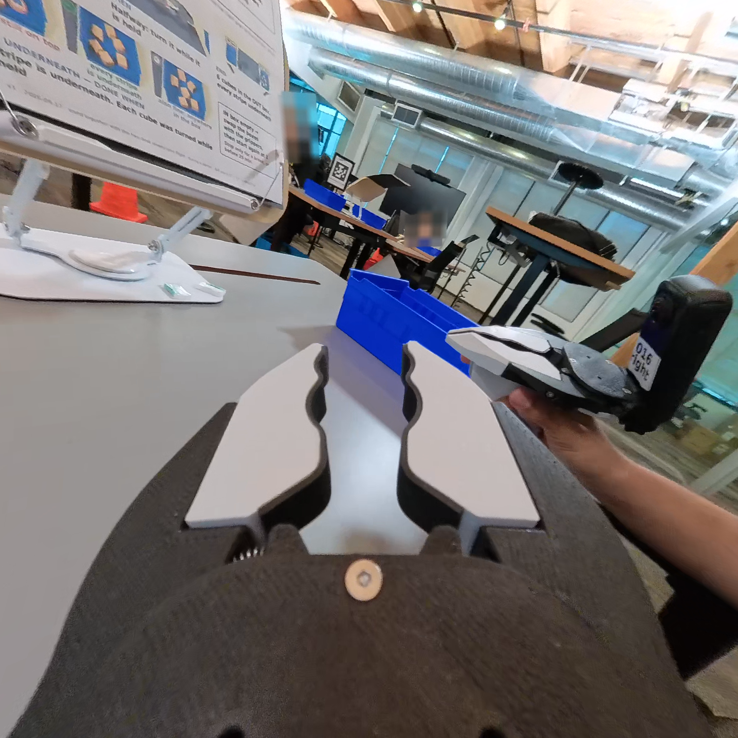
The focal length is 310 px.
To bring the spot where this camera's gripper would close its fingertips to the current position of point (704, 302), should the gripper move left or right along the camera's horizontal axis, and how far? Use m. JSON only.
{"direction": "right", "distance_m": 0.210}

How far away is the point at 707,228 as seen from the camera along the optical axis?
388.5cm

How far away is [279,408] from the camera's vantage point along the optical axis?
0.090 meters

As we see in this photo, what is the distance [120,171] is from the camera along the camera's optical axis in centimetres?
25.9

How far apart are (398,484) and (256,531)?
3.4cm

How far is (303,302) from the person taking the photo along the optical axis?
23.01 inches

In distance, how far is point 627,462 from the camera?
1.020 feet

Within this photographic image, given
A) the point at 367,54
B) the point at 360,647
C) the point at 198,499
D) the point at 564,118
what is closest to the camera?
the point at 360,647

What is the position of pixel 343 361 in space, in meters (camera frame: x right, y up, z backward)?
(-0.037, 0.012, -0.452)

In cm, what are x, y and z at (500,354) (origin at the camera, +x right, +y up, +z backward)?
(10.4, 1.1, -24.6)

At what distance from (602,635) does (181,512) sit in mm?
77

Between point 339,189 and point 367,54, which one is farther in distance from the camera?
point 367,54

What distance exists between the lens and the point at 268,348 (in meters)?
0.389

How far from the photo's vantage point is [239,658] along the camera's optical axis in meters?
0.042

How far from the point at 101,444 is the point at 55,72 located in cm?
26.5

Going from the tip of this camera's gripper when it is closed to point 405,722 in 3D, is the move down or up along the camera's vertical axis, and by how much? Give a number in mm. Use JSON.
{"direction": "down", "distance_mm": 52}

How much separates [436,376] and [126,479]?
0.658 feet

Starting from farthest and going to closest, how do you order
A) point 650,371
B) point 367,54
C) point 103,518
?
point 367,54
point 650,371
point 103,518

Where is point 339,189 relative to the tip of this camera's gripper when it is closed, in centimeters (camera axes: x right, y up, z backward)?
(-33.2, 202.4, -336.7)

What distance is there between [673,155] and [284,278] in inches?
217.01

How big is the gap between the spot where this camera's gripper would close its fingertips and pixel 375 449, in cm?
19.8

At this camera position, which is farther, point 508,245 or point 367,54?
point 367,54

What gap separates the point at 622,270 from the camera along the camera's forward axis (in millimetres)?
1393

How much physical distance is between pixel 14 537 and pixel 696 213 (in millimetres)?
6410

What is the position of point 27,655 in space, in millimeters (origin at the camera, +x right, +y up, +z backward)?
(-133, -111, -120)

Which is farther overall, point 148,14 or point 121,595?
point 148,14

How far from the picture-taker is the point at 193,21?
0.288 meters
